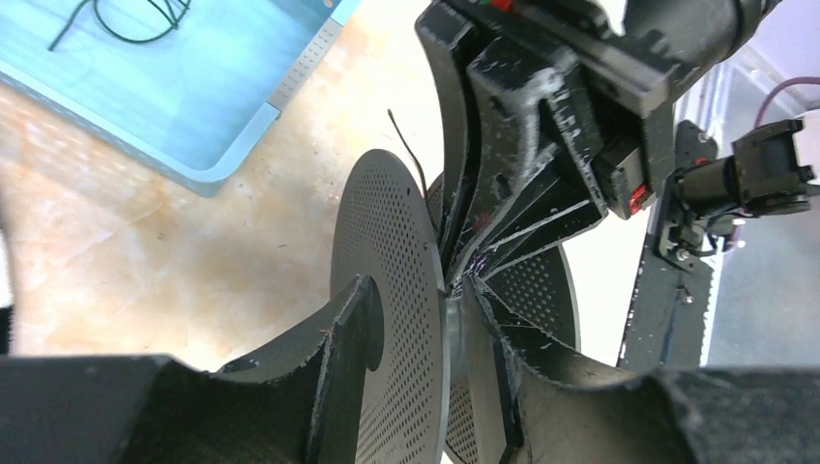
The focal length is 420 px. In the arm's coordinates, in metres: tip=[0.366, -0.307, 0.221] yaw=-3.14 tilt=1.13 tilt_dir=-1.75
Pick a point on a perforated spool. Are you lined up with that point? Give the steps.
Perforated spool: pixel (385, 248)
Going straight down, the gripper lands at: (326, 309)
Offset right in the picture: about 0.004 m
Offset up in the picture: about 0.024 m
Picture right, in the arm's axes = (cos(yaw), sin(yaw)) = (cos(-3.14), sin(-3.14)) = (-1.000, -0.002)
Picture up, in the arm's axes = (-sin(yaw), cos(yaw)) = (0.002, -1.000)
Move = offset right * picture right + offset up * picture up = 0.004 * (-1.000, -0.002) + 0.024 * (0.002, -1.000) = (-0.004, -0.024) m
Goal = tip + move = (0.366, -0.307) + (-0.004, -0.024) = (0.362, -0.331) m
Length of the move = sqrt((-0.004)^2 + (-0.024)^2) = 0.024 m
Lined up (within 0.02 m)? 0.024 >= 0.02, so no
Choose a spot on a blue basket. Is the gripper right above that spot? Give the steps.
Blue basket: pixel (180, 97)
Going straight down, the gripper lands at: (326, 309)
Offset right in the picture: about -0.121 m
Offset up in the picture: about 0.155 m
Picture right, in the arm's axes = (cos(yaw), sin(yaw)) = (cos(-3.14), sin(-3.14)) = (-1.000, -0.002)
Picture up, in the arm's axes = (-sin(yaw), cos(yaw)) = (0.002, -1.000)
Move = offset right * picture right + offset up * picture up = -0.121 * (-1.000, -0.002) + 0.155 * (0.002, -1.000) = (0.121, -0.155) m
Goal = tip + move = (0.366, -0.307) + (0.121, -0.155) = (0.487, -0.462) m
Length of the move = sqrt(0.121^2 + (-0.155)^2) = 0.197 m
Lined up (within 0.02 m)? 0.197 >= 0.02, so no
